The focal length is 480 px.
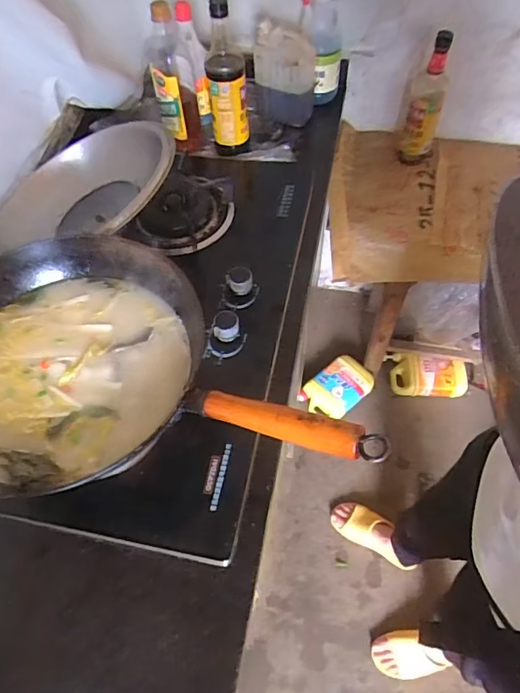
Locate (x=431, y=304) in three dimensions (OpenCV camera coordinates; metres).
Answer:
(0.468, -0.114, 1.312)

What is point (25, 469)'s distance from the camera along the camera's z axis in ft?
1.739

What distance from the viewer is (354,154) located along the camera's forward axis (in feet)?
3.689

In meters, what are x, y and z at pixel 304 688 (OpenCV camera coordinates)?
(0.106, 0.809, 1.136)

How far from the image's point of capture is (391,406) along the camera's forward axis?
1480mm

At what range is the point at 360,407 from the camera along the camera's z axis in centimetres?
147.8

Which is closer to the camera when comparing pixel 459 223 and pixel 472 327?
pixel 459 223

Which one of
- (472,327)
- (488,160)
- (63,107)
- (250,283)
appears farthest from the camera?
(472,327)

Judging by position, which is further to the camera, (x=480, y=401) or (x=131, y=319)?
(x=480, y=401)

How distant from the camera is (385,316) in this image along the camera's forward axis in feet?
4.073

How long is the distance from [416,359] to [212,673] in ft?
3.785

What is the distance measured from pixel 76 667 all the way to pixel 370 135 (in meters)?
1.164

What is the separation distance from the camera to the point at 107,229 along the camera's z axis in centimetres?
67.0

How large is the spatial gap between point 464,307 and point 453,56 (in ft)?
1.923

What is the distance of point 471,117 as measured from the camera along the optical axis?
113.4 cm

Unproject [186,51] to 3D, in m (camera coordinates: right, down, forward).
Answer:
(-0.134, -0.535, 0.872)

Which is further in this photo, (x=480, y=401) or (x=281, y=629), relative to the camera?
(x=480, y=401)

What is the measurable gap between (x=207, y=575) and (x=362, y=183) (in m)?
0.872

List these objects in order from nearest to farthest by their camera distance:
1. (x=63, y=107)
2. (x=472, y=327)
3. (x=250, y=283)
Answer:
1. (x=250, y=283)
2. (x=63, y=107)
3. (x=472, y=327)

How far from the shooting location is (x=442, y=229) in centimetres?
100.5

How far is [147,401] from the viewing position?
1.856ft

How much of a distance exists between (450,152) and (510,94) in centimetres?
16.2

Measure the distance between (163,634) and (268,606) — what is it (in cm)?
76.0
